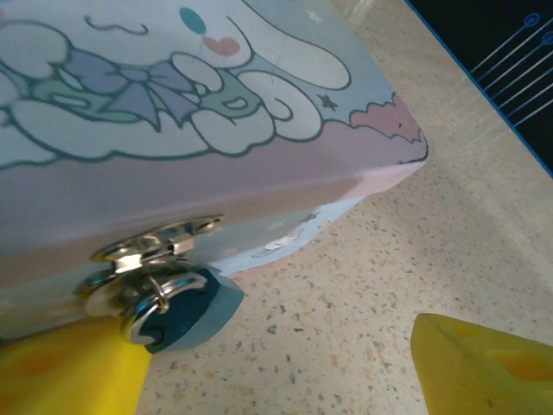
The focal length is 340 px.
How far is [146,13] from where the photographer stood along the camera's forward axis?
0.218 ft

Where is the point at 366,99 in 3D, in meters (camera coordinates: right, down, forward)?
(0.026, -0.030, 0.095)

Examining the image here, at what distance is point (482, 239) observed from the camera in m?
0.252

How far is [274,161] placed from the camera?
2.51 inches

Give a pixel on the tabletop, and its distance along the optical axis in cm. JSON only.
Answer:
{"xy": [371, 286], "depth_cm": 16.7}

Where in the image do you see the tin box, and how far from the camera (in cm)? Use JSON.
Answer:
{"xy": [260, 104], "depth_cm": 7.0}

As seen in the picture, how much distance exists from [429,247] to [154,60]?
19.8 cm

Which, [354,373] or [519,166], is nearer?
[354,373]

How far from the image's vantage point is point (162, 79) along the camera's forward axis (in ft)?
0.195

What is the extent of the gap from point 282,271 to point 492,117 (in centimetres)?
44.2

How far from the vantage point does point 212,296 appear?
0.084 m

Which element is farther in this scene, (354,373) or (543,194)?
(543,194)

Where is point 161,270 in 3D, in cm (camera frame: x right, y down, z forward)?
(-2.4, 1.3, 7.0)

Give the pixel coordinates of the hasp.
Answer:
(156, 246)

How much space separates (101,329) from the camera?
0.077m

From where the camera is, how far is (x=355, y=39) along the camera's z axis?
11.4 cm

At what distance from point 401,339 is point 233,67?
144 millimetres

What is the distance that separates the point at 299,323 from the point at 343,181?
8.0cm

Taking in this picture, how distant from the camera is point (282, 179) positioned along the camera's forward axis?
6.3 centimetres

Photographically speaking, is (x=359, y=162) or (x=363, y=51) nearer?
(x=359, y=162)

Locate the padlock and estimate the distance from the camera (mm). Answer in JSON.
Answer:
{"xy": [197, 306], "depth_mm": 85}
